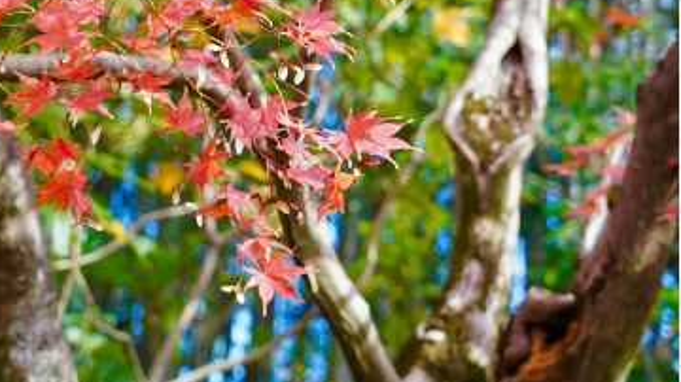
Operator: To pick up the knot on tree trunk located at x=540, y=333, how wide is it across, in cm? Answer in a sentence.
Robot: My estimate is 8 cm.
